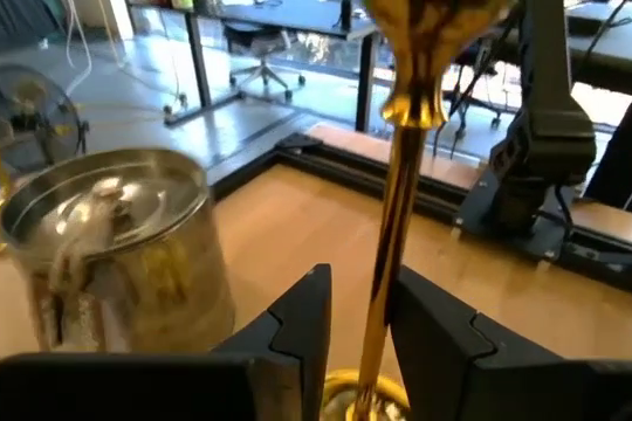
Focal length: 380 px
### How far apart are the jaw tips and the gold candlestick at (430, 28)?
~2.7 in

